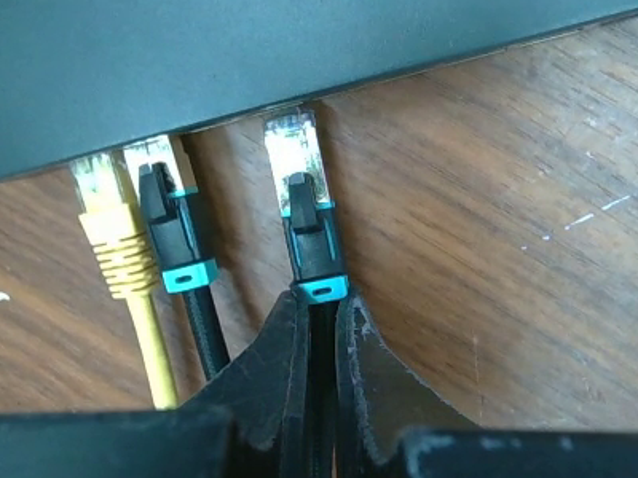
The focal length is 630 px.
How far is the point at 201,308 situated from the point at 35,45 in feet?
0.22

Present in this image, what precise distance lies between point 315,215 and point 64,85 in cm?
5.8

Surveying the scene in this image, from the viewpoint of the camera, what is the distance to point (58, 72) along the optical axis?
129mm

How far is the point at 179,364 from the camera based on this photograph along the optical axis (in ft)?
0.55

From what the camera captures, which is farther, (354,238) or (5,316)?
(5,316)

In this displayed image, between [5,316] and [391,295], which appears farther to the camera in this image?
[5,316]

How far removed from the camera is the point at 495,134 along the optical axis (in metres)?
0.14

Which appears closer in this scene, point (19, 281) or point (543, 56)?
point (543, 56)

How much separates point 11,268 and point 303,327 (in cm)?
9.6

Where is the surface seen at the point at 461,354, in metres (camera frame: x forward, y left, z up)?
(0.151, -0.034, -0.028)

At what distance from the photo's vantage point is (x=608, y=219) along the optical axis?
0.451 feet

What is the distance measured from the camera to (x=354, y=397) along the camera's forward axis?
0.09 metres

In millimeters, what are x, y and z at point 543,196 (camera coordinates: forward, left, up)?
(139, -50, 9)

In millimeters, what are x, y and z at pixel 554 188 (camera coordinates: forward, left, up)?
(139, -52, 11)

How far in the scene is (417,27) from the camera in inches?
4.48

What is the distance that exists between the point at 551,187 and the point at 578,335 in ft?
0.12

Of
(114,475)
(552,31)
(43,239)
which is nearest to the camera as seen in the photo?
(114,475)

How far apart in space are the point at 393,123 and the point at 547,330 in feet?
0.20

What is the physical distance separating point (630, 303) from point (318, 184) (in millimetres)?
76

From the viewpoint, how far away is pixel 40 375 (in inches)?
6.99

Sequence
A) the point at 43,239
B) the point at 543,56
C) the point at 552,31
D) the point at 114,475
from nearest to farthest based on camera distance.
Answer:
the point at 114,475 < the point at 552,31 < the point at 543,56 < the point at 43,239

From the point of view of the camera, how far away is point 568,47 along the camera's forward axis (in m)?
0.13

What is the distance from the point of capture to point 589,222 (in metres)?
0.14
